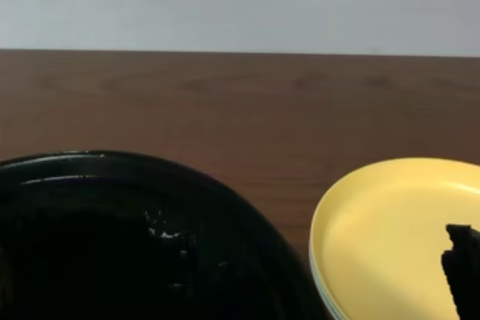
- the yellow plate located at (386, 210) L/R of the gripper: right
- the yellow plate located at (386, 210) offset from fingertips along pointing direction: 7.6 in
